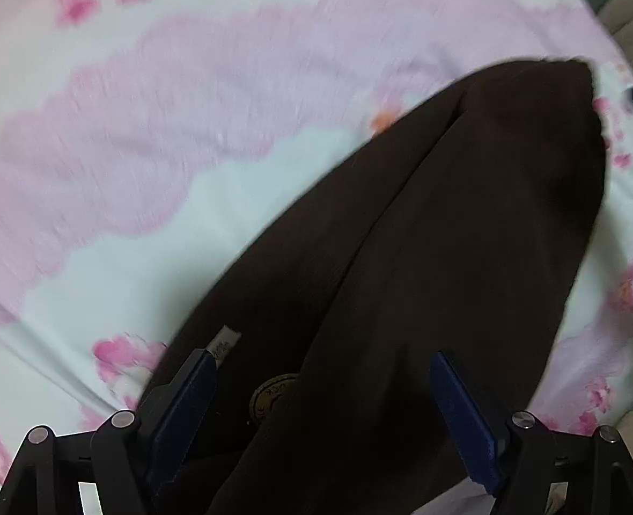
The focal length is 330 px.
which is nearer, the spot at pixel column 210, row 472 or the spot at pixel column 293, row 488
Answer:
spot at pixel column 293, row 488
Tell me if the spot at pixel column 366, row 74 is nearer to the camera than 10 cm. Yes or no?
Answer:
No.
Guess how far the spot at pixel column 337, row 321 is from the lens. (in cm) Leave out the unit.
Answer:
14.7
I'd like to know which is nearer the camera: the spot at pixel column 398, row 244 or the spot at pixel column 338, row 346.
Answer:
spot at pixel column 338, row 346
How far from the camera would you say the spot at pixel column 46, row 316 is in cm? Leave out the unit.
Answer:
15.7
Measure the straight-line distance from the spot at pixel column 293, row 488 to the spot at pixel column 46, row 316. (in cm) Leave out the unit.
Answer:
18.0
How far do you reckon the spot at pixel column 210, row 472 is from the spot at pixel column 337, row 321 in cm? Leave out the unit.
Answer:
10.5
